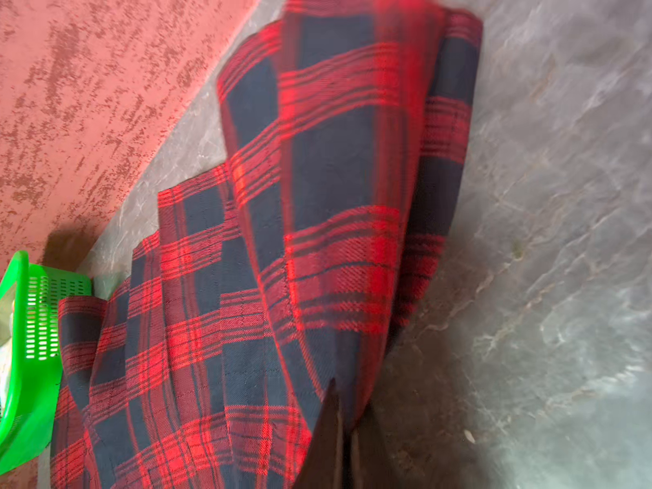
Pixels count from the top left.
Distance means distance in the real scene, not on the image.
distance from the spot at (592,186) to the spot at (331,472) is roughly 162 mm
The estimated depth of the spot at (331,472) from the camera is 62 mm.
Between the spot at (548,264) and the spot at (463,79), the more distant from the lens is the spot at (463,79).
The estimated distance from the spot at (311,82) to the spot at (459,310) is 149 mm.
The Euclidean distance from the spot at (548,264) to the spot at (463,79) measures 108 mm.
